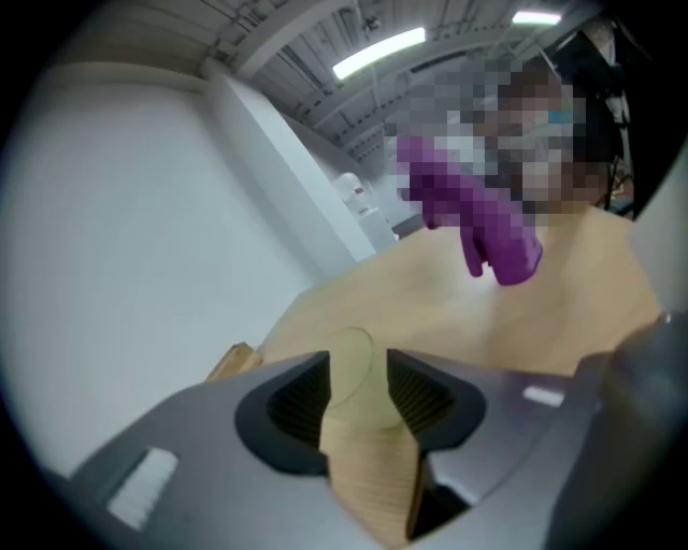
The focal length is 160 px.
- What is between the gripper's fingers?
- A pale yellow-green, rounded object
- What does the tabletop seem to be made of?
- Light wood
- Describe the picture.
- A tilted wide-angle view shows a gripper with black fingertips around a pale, rounded object over a light tabletop, with something bright purple beyond it, a white wall to the left and lit ceiling lights above.
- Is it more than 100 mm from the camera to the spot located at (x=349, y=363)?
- Yep.
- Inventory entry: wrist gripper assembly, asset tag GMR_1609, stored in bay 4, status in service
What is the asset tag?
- The asset tag is GMR_1609.
